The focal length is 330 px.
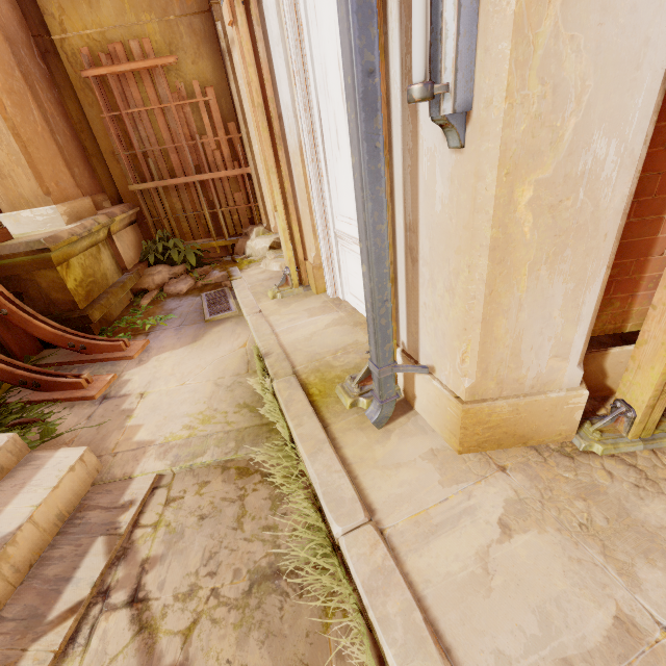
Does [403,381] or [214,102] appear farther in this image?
[214,102]

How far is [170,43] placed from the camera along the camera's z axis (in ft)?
16.8

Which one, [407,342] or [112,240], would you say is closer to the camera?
[407,342]

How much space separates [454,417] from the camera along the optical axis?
2020 mm

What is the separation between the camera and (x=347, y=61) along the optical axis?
1.38 meters

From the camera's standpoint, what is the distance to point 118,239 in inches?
223

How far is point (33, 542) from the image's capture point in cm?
203

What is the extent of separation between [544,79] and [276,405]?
8.32ft

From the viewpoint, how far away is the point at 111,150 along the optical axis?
5.79m

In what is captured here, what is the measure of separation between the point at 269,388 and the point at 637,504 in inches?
98.9

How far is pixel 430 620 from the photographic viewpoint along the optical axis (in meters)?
1.43

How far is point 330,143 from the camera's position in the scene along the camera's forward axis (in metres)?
3.31

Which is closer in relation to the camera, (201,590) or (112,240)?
(201,590)

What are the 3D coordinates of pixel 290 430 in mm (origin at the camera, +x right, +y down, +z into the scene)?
(-318, 734, 2512)

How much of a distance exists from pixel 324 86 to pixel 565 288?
280 centimetres

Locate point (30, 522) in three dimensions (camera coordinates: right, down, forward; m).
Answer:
(-1.84, 1.15, 2.02)

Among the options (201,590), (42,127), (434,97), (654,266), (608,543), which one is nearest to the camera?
(434,97)

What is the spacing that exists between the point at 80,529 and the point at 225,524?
97 centimetres

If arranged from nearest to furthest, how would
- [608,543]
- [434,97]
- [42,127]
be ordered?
1. [434,97]
2. [608,543]
3. [42,127]

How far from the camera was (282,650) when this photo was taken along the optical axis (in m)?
1.55

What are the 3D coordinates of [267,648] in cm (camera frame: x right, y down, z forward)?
(-30, 148, 156)

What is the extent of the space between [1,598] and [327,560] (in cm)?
181

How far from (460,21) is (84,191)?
6.34 metres
